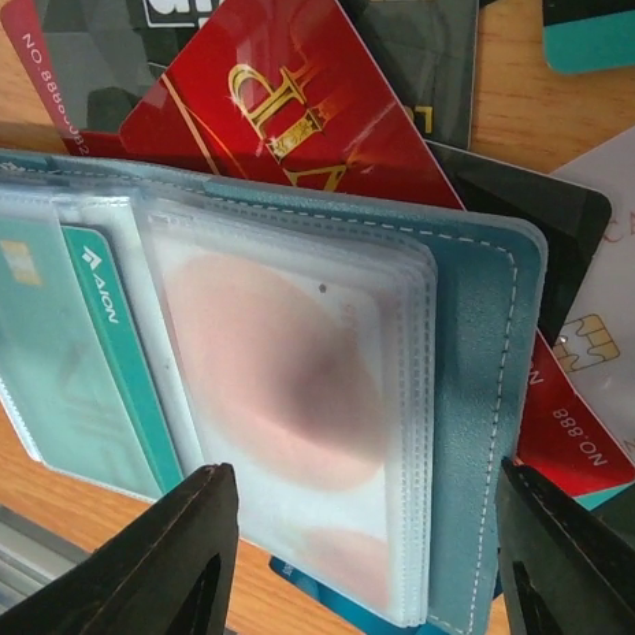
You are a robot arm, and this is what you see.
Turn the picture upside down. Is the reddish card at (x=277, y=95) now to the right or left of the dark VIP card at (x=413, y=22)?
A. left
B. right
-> B
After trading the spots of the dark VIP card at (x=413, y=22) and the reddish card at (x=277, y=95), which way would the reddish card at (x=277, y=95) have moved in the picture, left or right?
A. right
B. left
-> A
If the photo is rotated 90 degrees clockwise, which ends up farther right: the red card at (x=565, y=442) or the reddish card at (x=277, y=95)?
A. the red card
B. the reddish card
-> B
